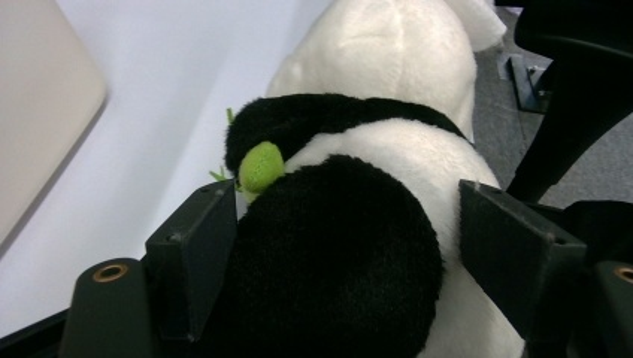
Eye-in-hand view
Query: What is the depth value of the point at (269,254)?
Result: 0.090 metres
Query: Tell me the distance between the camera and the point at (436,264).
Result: 0.091 metres
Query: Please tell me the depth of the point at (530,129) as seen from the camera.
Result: 1.142 metres
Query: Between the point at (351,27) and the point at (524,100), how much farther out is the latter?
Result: 1.021 metres
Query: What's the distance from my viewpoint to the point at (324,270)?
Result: 0.088 metres
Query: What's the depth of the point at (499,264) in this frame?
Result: 0.080 metres
